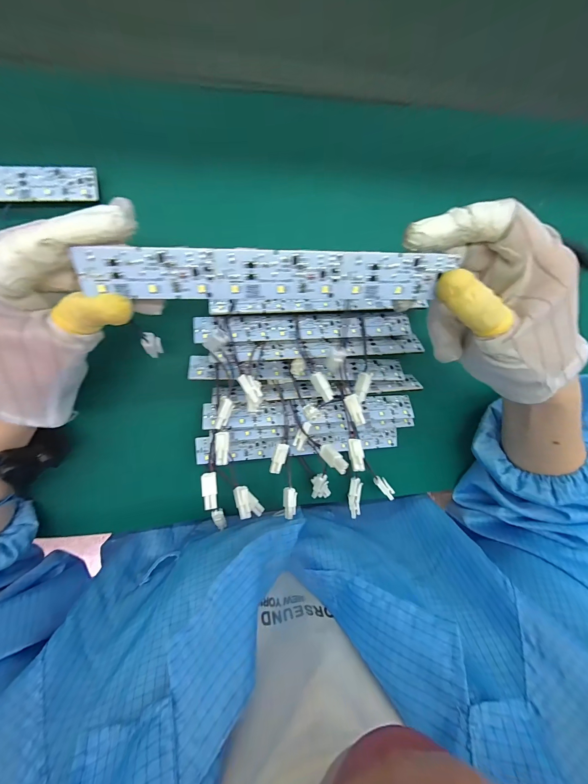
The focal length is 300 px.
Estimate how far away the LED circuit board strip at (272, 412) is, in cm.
27.2
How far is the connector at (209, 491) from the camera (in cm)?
23.0
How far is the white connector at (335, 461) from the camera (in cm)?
22.5
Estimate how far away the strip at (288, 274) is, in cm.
15.4
